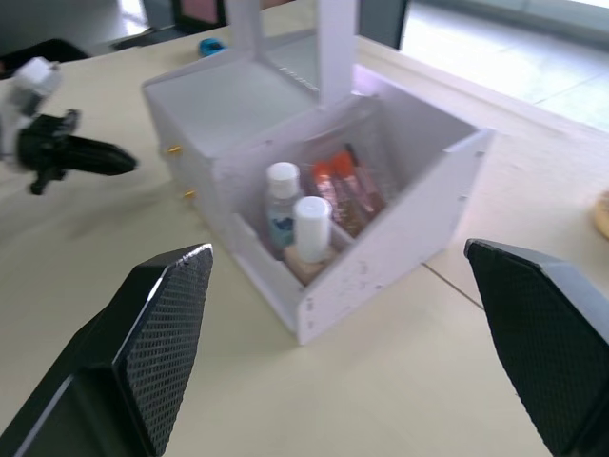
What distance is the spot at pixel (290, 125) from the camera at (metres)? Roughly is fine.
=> around 0.34 metres
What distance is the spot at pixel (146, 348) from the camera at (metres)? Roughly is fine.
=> around 0.06 metres
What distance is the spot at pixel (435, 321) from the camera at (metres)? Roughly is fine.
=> around 0.33 metres
